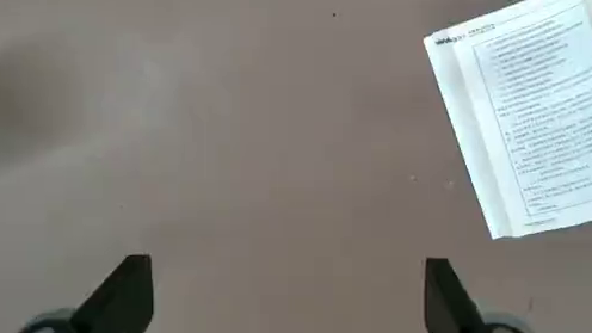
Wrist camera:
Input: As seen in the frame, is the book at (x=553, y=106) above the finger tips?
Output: Yes.
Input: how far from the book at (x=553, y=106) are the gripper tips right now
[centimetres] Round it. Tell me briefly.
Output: Approximately 39 centimeters.
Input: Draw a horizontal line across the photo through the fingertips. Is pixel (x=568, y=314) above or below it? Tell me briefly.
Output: In the photo, pixel (x=568, y=314) is below the fingertips.
